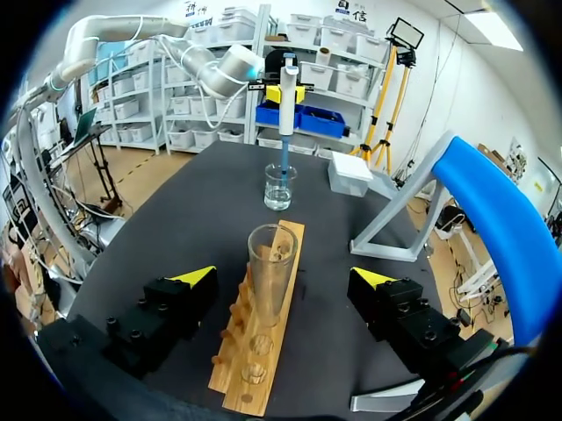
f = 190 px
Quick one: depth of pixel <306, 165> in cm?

58.5 cm.

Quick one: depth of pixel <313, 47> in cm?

115.6 cm.

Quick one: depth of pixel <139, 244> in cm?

26.9 cm.

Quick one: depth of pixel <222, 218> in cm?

35.9 cm.

